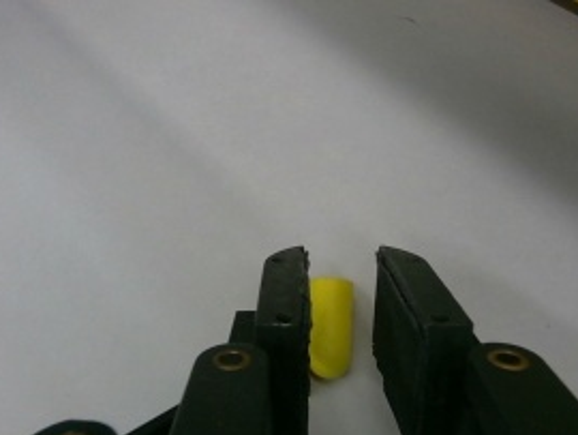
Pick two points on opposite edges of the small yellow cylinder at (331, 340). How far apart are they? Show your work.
Actual size ≈ 2.4 cm
Edges: (330, 380), (333, 277)
Apparent size = √((333 - 330)² + (380 - 277)²) = 103 px
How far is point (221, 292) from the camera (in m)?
0.131
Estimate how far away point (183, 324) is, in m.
0.128
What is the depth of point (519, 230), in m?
0.127
